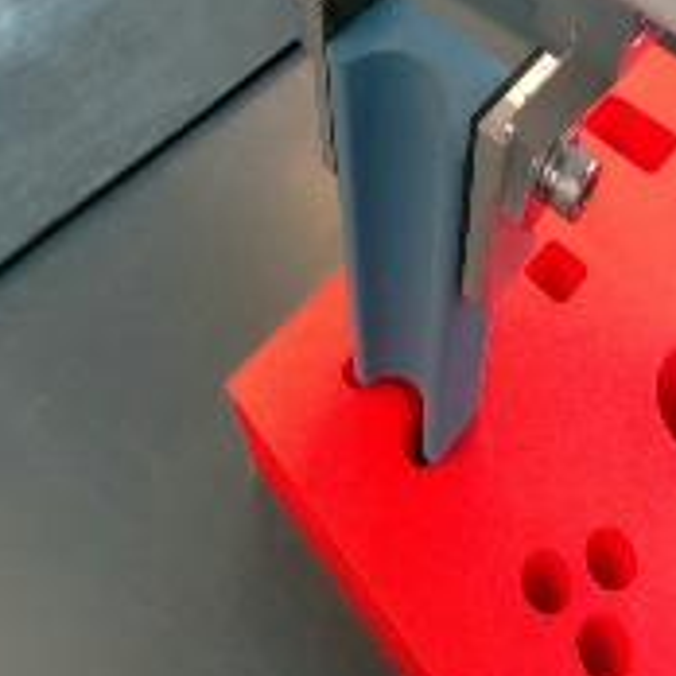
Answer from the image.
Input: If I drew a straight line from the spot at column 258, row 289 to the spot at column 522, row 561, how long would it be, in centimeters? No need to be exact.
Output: 17cm.
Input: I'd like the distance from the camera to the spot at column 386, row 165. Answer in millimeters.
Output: 144mm.
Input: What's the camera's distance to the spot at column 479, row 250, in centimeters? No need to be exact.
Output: 12cm.
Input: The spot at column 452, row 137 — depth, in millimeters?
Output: 114mm.
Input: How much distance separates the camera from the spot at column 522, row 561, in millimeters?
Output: 177mm.
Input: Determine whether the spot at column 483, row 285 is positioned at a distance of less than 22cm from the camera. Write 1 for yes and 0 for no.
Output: 1
